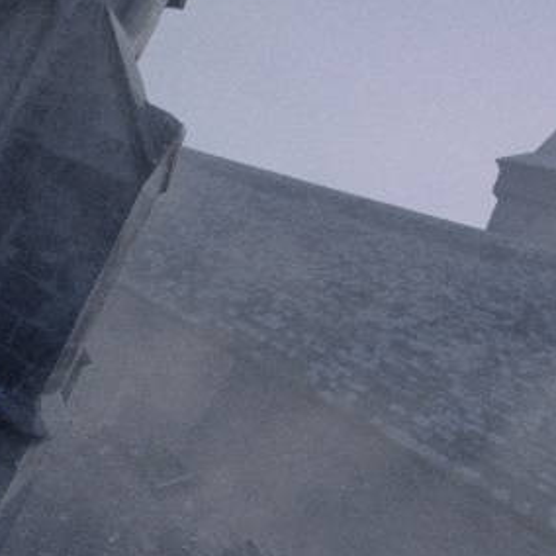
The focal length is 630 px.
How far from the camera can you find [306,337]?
1629 centimetres

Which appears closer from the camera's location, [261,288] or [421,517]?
[421,517]

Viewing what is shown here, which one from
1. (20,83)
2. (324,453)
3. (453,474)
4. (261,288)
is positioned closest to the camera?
(20,83)

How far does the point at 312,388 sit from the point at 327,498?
215 cm

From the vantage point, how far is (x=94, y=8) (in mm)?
5729

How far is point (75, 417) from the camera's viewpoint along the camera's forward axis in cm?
1272

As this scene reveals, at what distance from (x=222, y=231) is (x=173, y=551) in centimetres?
1272

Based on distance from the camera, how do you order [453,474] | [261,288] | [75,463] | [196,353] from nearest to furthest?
1. [75,463]
2. [453,474]
3. [196,353]
4. [261,288]

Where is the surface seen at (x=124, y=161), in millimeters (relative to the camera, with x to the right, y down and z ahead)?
(-1473, -1112, 5720)

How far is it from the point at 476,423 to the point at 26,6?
38.9ft

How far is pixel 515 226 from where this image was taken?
104 feet

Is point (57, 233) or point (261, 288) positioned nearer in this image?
point (57, 233)

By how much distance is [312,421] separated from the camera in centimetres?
1468

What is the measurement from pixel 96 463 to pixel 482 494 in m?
6.86

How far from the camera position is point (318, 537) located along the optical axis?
14.0 meters

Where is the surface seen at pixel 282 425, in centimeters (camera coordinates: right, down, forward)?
(-4, 317, 1499)

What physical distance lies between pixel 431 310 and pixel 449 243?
392 cm

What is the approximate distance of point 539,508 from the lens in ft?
40.7

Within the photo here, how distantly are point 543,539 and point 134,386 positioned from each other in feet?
32.1

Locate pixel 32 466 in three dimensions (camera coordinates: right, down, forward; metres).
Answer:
(-2.29, 1.71, 5.83)

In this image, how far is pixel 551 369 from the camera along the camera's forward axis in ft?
50.3

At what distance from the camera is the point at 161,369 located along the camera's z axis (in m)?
17.1

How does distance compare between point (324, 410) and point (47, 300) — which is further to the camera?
point (324, 410)
